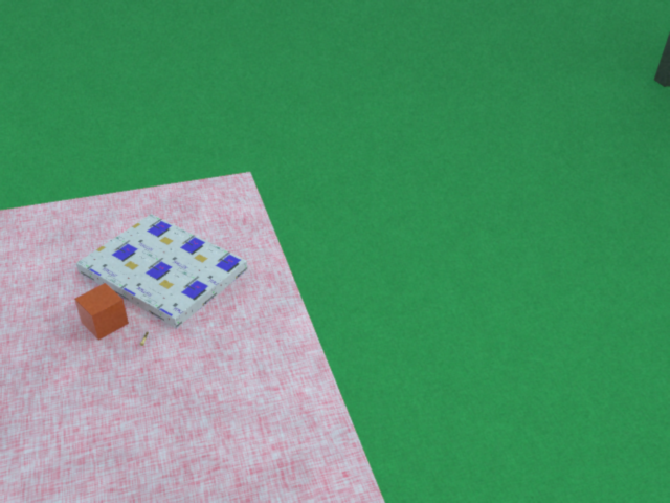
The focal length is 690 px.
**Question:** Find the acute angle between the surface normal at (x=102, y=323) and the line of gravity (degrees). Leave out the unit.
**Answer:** 90

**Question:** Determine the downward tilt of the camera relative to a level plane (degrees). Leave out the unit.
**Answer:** 39

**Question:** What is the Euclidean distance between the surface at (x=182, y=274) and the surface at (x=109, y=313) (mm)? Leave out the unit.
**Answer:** 132

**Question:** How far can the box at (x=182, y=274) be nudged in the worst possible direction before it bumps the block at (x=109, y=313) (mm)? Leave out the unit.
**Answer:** 22

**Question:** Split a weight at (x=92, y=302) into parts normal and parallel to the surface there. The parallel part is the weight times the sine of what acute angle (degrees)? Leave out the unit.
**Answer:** 0

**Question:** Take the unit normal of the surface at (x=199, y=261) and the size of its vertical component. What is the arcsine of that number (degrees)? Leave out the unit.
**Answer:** 90

